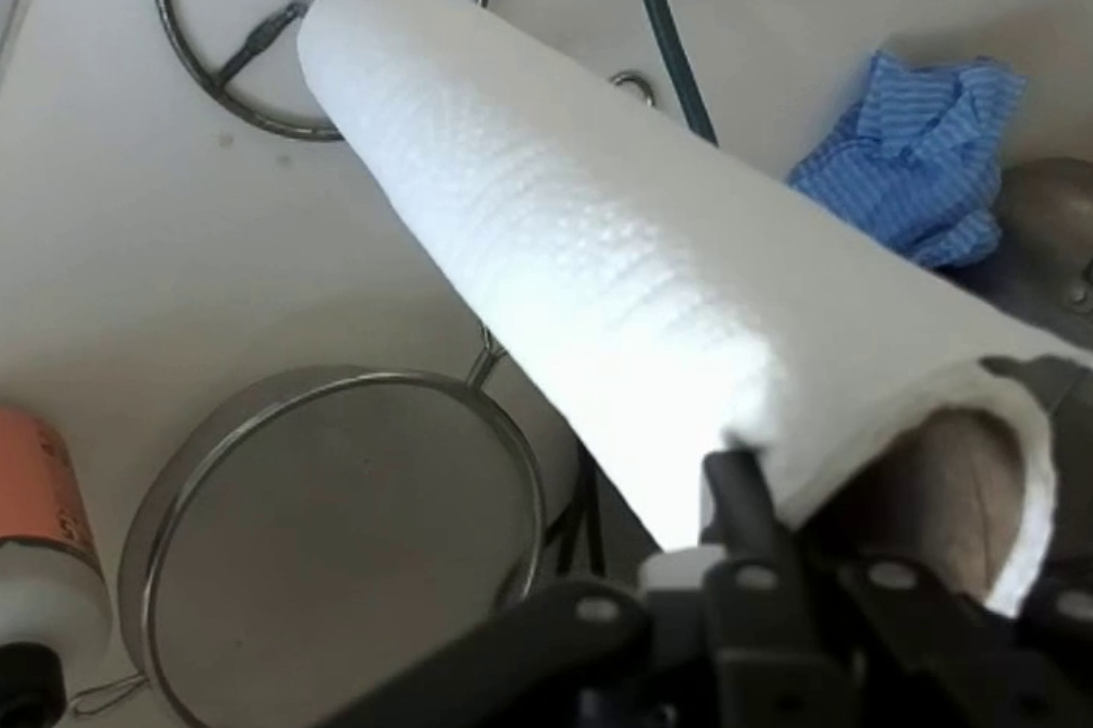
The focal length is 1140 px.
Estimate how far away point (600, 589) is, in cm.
12.3
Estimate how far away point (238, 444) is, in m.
0.46
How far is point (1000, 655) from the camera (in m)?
0.11
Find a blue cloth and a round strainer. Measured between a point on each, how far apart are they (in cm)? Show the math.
Blue cloth: pixel (902, 176), depth: about 57.1 cm
Round strainer: pixel (337, 528), depth: about 55.2 cm
Difference in the image plane: about 33.0 cm
Depth difference = 57.1 - 55.2 = 1.9 cm
Straight-line distance = sqrt(difference in the image plane^2 + depth difference^2) = sqrt(33.0^2 + 1.9^2) = 33.1 cm
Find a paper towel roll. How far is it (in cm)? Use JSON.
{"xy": [716, 326], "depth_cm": 16.6}
